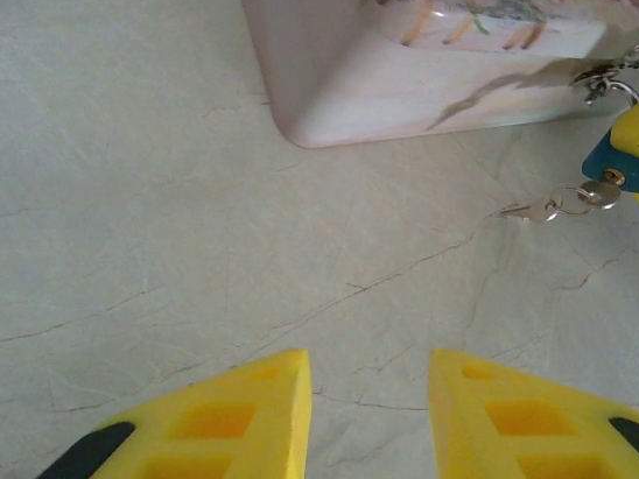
For the fingers to line up with the padlock at (605, 163), the hand should shift 91 mm to the right.
The lateral shift required before the jaws line up with the tin at (467, 25) is 25 mm to the right.
The padlock at (605, 163) sits 174 mm from the camera.
The along-axis distance from the fingertips to the tin at (467, 25) works out to 57 mm.
